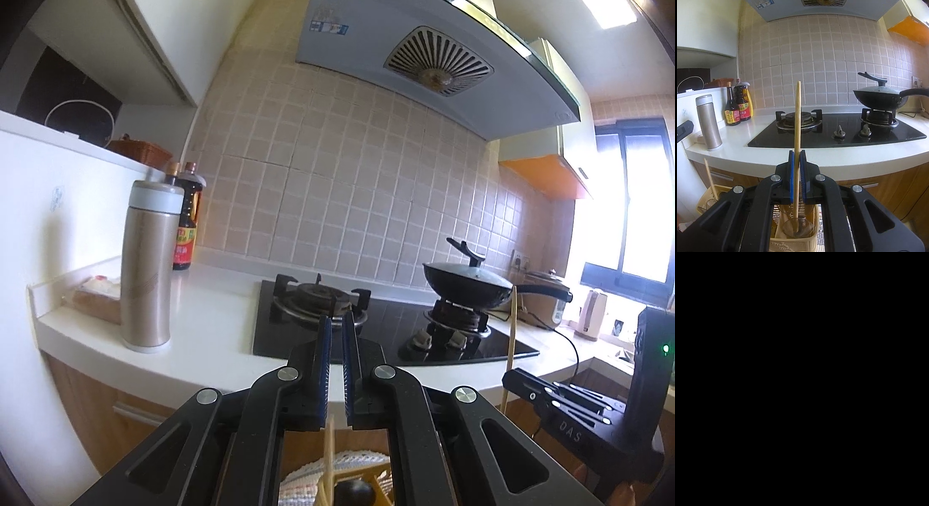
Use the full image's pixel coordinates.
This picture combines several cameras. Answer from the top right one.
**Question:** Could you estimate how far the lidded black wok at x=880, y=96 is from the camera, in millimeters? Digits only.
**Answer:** 392

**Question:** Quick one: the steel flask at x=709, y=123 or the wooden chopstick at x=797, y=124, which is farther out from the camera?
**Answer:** steel flask

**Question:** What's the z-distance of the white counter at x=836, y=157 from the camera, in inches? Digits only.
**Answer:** 11.3

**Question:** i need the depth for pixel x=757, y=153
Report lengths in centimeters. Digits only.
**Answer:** 32.3

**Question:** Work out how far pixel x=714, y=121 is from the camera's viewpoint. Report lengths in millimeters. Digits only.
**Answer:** 336

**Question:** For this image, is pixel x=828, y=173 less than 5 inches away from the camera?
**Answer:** No.

